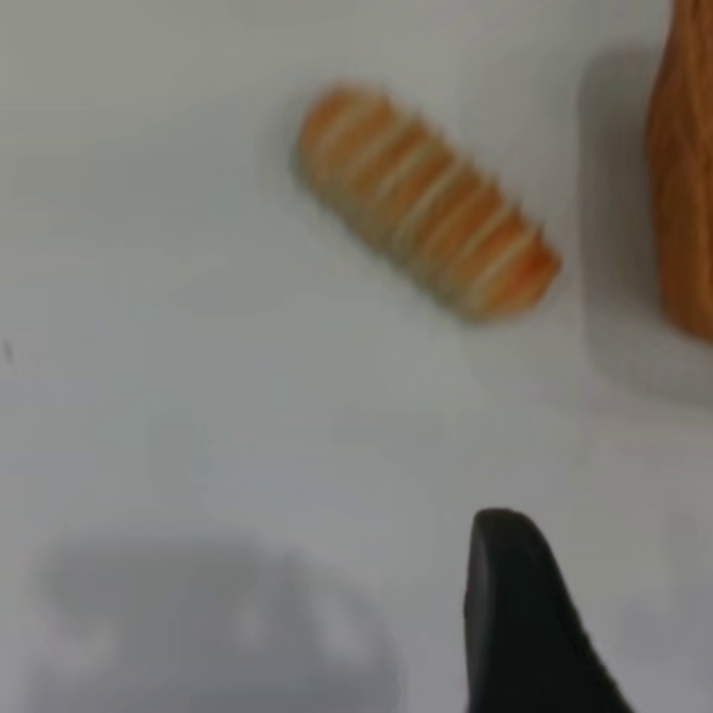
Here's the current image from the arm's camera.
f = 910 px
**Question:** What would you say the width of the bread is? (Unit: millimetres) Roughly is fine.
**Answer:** 62 millimeters.

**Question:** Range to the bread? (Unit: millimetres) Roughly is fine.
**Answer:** 430 millimeters.

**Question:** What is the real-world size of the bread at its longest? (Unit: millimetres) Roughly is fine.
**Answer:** 144 millimeters.

